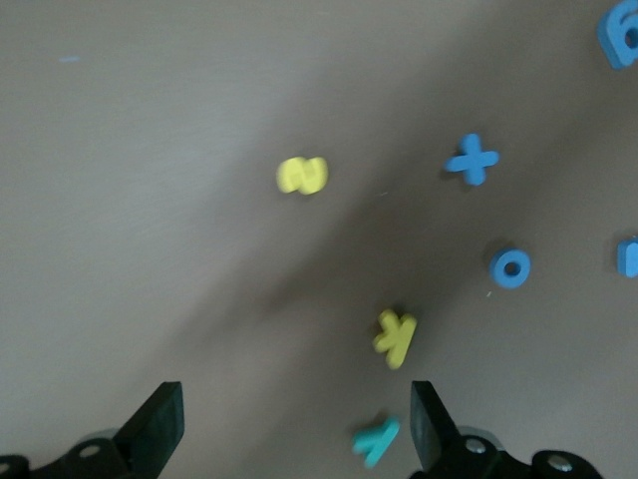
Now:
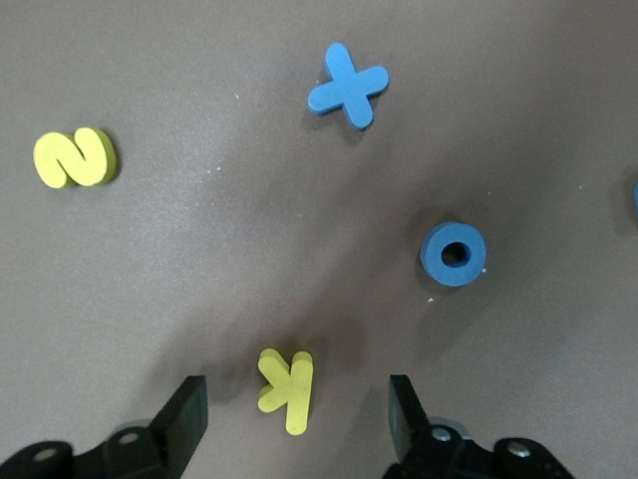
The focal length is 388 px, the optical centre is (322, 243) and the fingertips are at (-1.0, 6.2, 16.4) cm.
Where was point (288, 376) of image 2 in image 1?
[398, 330]
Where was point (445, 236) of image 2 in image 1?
[508, 256]
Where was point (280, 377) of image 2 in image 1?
[392, 330]
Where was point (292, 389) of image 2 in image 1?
[398, 339]
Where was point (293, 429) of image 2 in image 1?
[392, 365]
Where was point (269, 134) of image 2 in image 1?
[417, 177]
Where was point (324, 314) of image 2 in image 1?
[426, 292]
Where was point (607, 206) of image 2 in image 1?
[601, 252]
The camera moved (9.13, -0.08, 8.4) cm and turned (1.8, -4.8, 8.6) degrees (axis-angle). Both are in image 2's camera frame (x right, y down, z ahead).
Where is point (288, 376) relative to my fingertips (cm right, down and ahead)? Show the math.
In image 1: (398, 330)
Lens distortion: small
With the camera's turn undone = (398, 330) rotated by (-1.8, 4.8, -8.6) degrees = (447, 330)
Parallax in x = 447 - 288 = 159 px
Pixels from centre = 447 - 322 = 125 px
Depth = (focal length × move right - pixels from centre × move ahead) / parallax = (388 × 9.13 - 125 × 8.4) / 159 = (3542.44 - 1050) / 159 = 2492.44 / 159 = 15.7 cm
Right of the camera = (x - centre x) × depth / focal length = (288 - 322) × 15.7 / 388 = -1.4 cm
Down from the camera = (y - centre y) × depth / focal length = (376 - 243) × 15.7 / 388 = 5.4 cm
Offset = (right, down, depth) - fingertips = (-1.4, 5.4, 15.7) - (-1.0, 6.2, 16.4) = (-0.4, -0.8, -0.7) cm
Between the fingers? yes
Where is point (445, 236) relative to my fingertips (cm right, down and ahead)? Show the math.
In image 1: (508, 256)
Lens distortion: small
With the camera's turn undone = (508, 256) rotated by (-1.8, 4.8, -8.6) degrees = (551, 237)
Parallax in x = 551 - 445 = 106 px
Pixels from centre = 551 - 322 = 229 px
Depth = (focal length × move right - pixels from centre × move ahead) / parallax = (388 × 9.13 - 229 × 8.4) / 106 = (3542.44 - 1923.6) / 106 = 1618.84 / 106 = 15.3 cm
Right of the camera = (x - centre x) × depth / focal length = (445 - 322) × 15.3 / 388 = 4.9 cm
Down from the camera = (y - centre y) × depth / focal length = (236 - 243) × 15.3 / 388 = -0.3 cm
Offset = (right, down, depth) - fingertips = (4.9, -0.3, 15.3) - (-1.0, 6.2, 16.4) = (5.9, -6.5, -1.1) cm
Between the fingers? no
